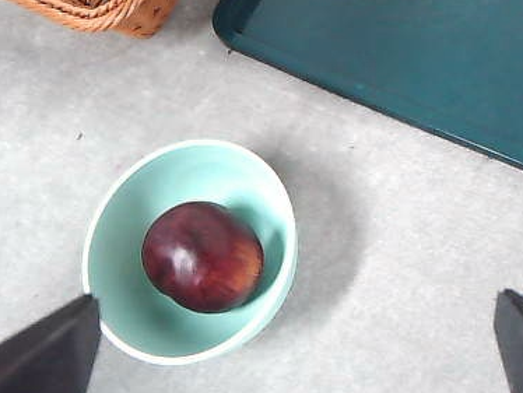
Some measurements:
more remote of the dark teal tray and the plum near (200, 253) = The dark teal tray
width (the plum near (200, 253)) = 0.06m
